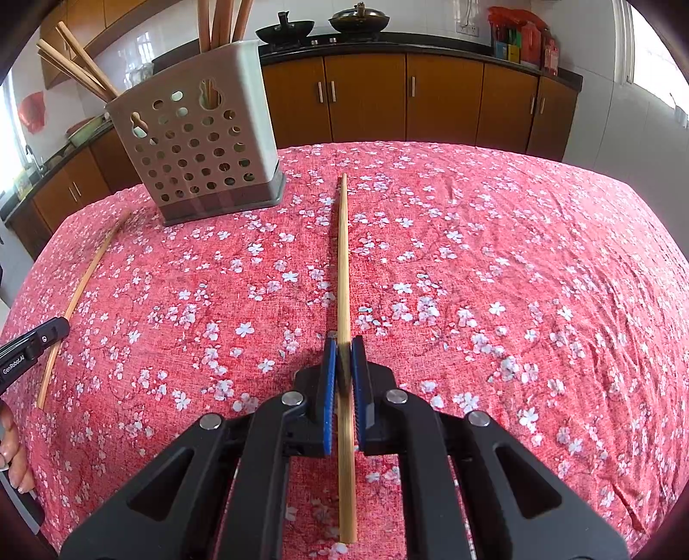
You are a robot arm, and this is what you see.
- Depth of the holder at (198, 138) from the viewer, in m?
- ~0.165 m
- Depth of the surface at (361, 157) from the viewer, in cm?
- ~27.4 cm
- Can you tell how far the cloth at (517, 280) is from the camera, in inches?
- ~6.0 in
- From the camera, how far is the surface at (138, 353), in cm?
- ~13.4 cm
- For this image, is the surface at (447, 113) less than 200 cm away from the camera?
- yep
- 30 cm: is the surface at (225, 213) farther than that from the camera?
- nope
